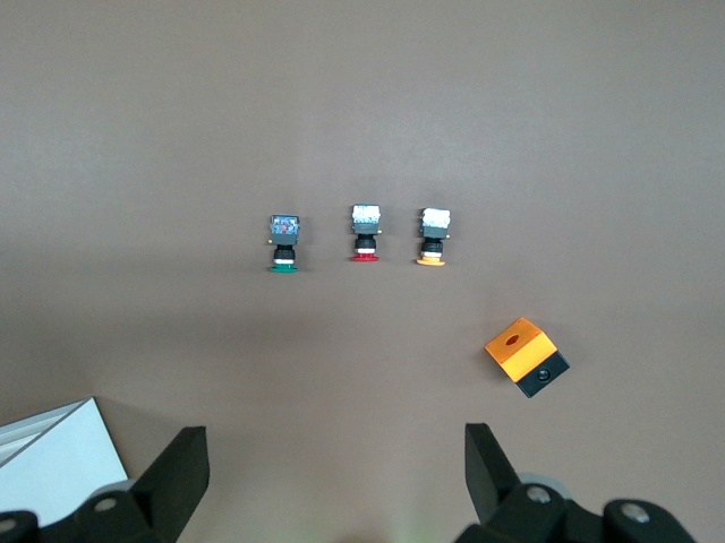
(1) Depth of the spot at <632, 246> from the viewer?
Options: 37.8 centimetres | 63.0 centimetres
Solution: 63.0 centimetres
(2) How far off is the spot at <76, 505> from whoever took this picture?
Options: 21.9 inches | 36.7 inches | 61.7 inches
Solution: 21.9 inches
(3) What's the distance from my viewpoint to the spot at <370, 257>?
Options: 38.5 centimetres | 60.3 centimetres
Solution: 60.3 centimetres
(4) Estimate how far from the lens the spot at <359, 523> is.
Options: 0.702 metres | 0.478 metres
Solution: 0.702 metres
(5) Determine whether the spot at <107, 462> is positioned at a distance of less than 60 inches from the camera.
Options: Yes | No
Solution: Yes
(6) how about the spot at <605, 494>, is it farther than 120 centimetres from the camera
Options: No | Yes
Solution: No
